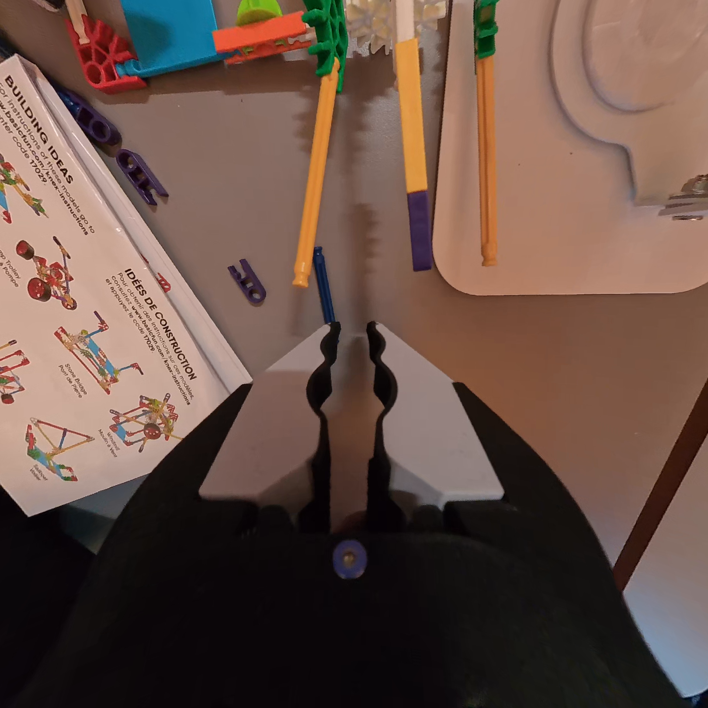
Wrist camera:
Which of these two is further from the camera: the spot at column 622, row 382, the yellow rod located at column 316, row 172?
the spot at column 622, row 382
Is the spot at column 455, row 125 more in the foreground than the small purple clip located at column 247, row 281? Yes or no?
yes
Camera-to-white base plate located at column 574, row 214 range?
15.4 cm
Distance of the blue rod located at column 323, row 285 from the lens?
16.3 cm
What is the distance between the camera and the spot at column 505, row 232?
15.7 cm
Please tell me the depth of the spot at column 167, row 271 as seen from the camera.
15.7 cm
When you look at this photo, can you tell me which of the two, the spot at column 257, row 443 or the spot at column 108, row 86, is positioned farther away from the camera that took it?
the spot at column 108, row 86
